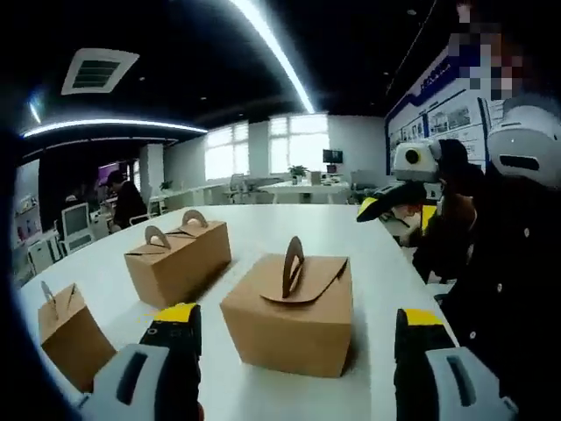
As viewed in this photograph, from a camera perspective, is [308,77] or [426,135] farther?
[308,77]

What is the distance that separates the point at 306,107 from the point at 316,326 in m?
4.608

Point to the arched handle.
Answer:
[292,266]

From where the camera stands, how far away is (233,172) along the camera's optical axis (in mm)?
4927

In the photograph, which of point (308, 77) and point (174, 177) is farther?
point (174, 177)

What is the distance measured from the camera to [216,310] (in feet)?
0.717

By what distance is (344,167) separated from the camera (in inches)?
171.67

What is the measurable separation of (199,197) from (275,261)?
4.248 meters

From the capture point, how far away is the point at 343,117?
13.224 ft

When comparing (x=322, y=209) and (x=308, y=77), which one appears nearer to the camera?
(x=322, y=209)

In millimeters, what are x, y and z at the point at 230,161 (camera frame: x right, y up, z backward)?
(-1841, 1829, -4864)

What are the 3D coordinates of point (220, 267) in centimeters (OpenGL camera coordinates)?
(-14.2, -7.9, -32.9)

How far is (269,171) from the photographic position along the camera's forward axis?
4.765 metres

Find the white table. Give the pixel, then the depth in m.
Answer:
[263, 228], 0.579 m

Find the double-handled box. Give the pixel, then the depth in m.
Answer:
(178, 263), 0.216 m

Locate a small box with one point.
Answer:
(68,333)

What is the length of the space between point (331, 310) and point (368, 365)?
94 mm

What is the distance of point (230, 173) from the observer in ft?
16.221

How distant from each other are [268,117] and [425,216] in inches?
205.42

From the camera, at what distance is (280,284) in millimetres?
141

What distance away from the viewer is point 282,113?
431.3cm
